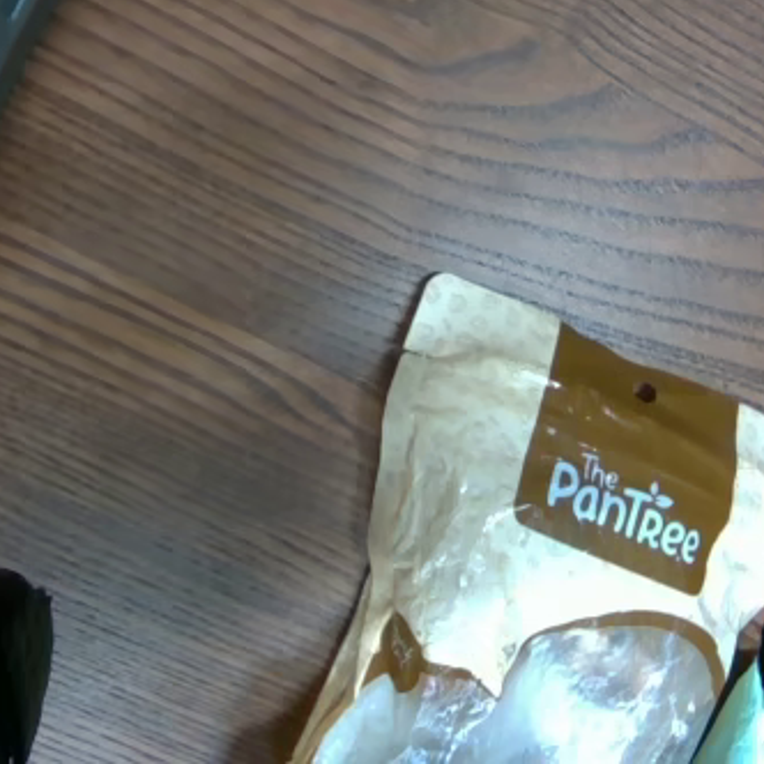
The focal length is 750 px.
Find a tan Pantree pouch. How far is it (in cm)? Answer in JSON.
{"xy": [601, 502], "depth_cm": 21.4}
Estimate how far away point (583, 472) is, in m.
0.214
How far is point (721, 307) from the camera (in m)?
0.246
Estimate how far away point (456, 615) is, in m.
0.208
